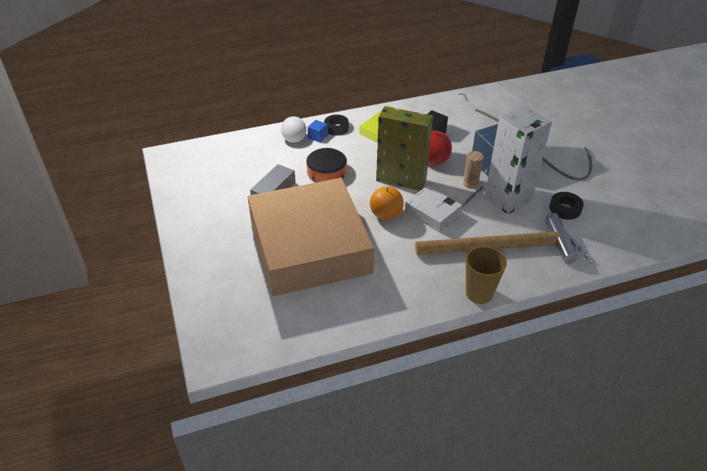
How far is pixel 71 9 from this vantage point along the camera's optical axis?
3665mm

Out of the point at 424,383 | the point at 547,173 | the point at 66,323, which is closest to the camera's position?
the point at 424,383

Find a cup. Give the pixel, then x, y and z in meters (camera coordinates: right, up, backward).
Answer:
(487, 264), at (0.232, -0.050, -1.149)

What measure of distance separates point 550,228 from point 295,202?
1.595ft

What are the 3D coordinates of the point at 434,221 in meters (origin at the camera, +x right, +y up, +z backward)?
(0.154, 0.026, -1.269)

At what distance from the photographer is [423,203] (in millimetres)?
1295

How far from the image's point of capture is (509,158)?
1.238m

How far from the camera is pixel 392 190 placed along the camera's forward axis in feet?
4.167

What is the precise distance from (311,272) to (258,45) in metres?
2.558

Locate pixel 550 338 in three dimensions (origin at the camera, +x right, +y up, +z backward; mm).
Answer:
(261, -137, -877)

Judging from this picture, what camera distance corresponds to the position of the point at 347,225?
1192 millimetres

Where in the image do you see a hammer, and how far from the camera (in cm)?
(507, 241), 122.7 cm

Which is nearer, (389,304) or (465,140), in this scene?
(389,304)

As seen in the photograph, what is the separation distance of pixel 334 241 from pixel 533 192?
43.3cm

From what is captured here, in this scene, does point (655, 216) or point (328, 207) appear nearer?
point (328, 207)

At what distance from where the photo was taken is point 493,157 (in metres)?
1.273

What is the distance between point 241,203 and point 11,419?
43.85 inches

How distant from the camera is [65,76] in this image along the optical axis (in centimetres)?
322.0

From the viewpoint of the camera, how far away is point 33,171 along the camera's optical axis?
1.905 meters
